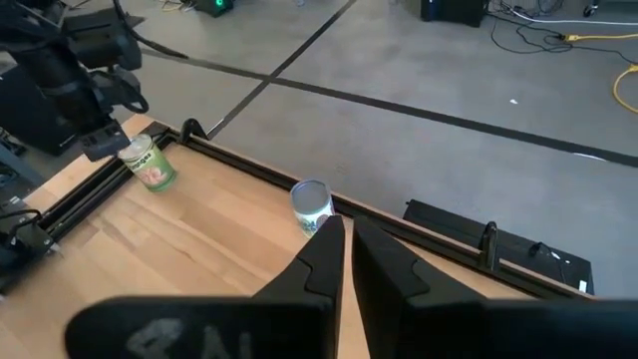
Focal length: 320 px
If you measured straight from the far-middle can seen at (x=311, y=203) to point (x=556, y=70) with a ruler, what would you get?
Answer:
About 2.26m, straight-line.
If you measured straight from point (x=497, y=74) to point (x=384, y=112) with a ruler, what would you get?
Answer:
About 0.80m, straight-line.
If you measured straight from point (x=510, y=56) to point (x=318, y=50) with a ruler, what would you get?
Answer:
About 1.39m, straight-line.
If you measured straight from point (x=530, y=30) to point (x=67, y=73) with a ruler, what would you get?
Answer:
About 2.83m, straight-line.
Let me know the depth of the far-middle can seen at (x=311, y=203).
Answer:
The far-middle can seen at (x=311, y=203) sits about 0.49m away.
